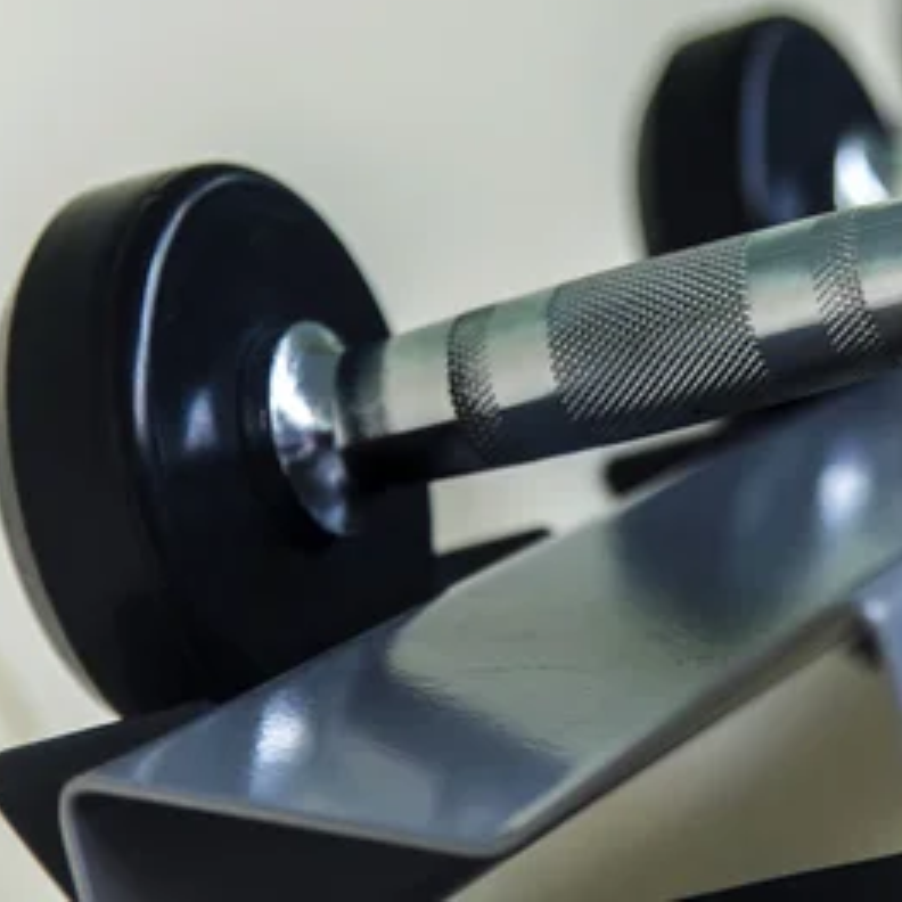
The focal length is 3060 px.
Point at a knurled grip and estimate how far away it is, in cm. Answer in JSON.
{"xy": [664, 343], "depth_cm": 47.8}
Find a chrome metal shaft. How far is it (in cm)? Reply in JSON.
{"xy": [640, 350], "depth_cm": 47.9}
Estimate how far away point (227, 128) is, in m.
0.63
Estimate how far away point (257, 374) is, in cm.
49.2
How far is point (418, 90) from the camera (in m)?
0.68
